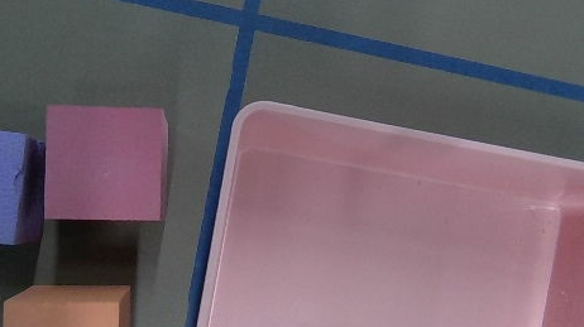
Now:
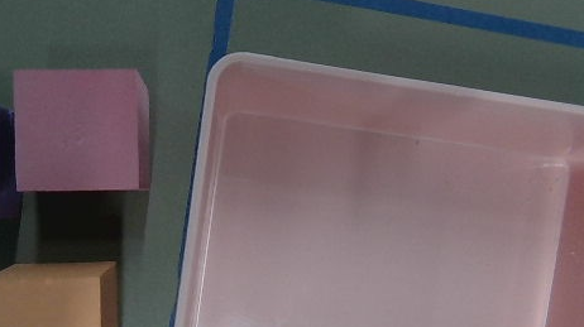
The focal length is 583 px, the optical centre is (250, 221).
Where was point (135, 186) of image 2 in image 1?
[157, 217]
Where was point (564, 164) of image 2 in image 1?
[556, 208]
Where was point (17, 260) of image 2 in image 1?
[35, 283]
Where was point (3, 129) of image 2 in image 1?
[33, 159]
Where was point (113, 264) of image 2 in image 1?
[128, 289]
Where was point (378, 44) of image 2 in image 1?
[385, 89]
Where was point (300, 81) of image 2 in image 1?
[316, 127]
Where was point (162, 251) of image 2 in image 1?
[175, 278]
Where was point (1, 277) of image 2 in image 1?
[25, 299]
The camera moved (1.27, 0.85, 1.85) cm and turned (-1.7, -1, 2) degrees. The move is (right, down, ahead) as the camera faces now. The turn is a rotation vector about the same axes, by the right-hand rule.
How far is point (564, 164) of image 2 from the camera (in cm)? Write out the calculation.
Match in image 1: (556, 208)
Lens distortion: small
With the camera's turn undone = (556, 208) rotated by (1.7, 1, -2) degrees = (569, 180)
Disparity in y = 180 - 164 = 16 px
Pixels from centre = 180 - 221 = -41 px
Depth = (focal length · move down - pixels from centre · move ahead) / disparity = (583 · 0.85 - (-41) · 1.85) / 16 = (495.55 - (-75.85)) / 16 = 571.4 / 16 = 35.7 cm
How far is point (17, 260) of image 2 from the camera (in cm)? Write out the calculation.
Match in image 1: (35, 283)
Lens distortion: small
With the camera's turn undone = (35, 283) rotated by (1.7, 1, -2) degrees = (49, 272)
Disparity in x = 49 - 17 = 32 px
Pixels from centre = 49 - 250 = -201 px
Depth = (focal length · move right - pixels from centre · move ahead) / disparity = (583 · 1.27 - (-201) · 1.85) / 32 = (740.41 - (-371.85)) / 32 = 1112.26 / 32 = 34.8 cm
